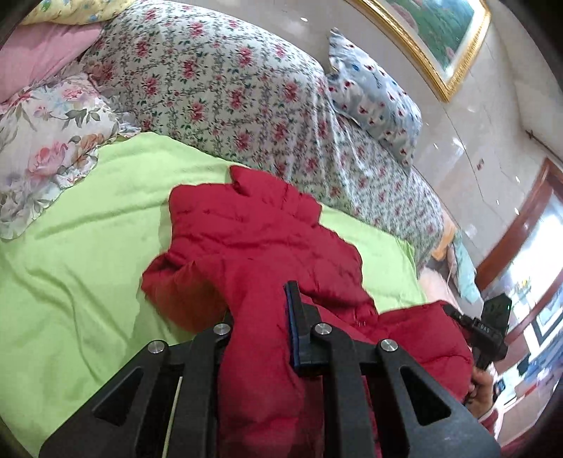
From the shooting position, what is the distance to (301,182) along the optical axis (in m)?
0.66

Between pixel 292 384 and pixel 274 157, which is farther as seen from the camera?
pixel 274 157

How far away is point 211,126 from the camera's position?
48.8cm

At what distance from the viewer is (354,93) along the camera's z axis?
51.9 centimetres

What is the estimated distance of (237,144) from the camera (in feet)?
1.77

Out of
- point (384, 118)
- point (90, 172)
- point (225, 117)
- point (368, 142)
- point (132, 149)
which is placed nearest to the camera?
point (90, 172)

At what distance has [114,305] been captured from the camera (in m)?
0.21

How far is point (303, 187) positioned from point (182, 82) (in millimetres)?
475

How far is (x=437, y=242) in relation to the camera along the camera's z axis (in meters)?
0.88

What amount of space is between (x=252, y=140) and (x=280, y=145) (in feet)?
0.26

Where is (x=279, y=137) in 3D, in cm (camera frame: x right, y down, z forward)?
(2.2, -25.0, 54.7)

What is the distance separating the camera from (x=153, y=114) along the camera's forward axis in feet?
1.40

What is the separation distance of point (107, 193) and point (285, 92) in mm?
461

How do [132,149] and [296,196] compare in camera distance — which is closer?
[132,149]

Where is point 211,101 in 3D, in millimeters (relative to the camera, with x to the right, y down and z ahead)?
(-145, -311, 443)

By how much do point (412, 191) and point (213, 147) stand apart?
89.4cm

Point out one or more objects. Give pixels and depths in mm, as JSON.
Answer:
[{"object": "red quilted jacket", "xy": [246, 240], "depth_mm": 324}, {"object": "blue pillow", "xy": [379, 102], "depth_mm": 541}, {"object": "rose-print duvet", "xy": [218, 88], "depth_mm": 425}, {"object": "lime-green sheet", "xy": [88, 247], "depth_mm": 231}]

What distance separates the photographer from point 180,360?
66 millimetres
